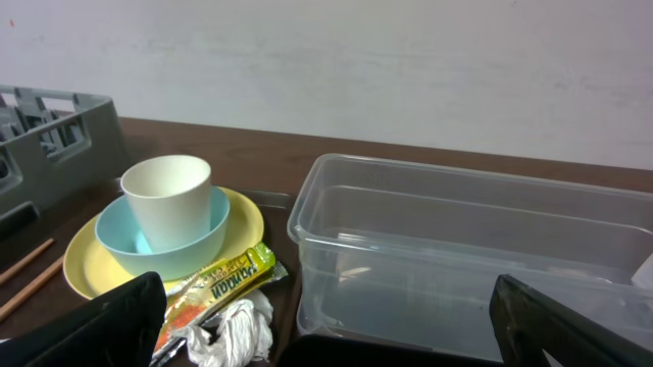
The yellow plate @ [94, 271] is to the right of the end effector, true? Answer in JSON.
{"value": false}
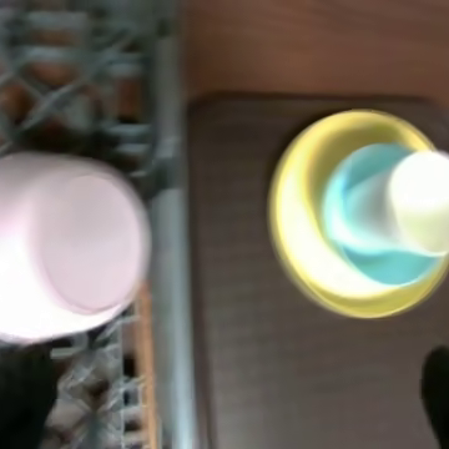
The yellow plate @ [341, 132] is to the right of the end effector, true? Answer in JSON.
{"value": true}
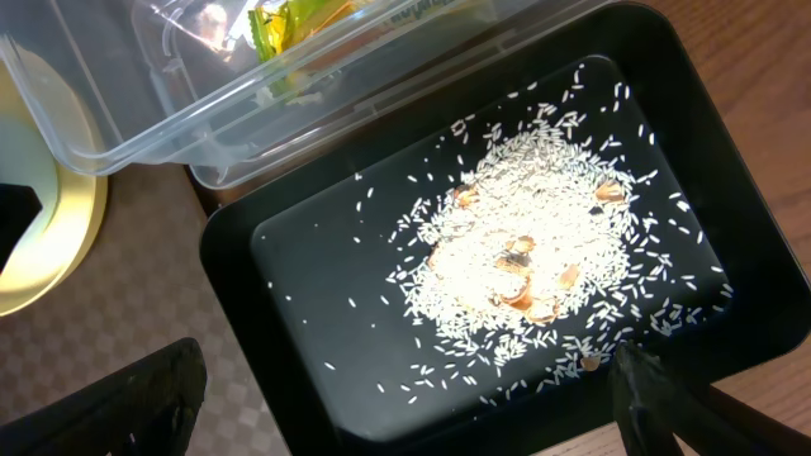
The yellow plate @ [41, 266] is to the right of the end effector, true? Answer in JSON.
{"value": false}
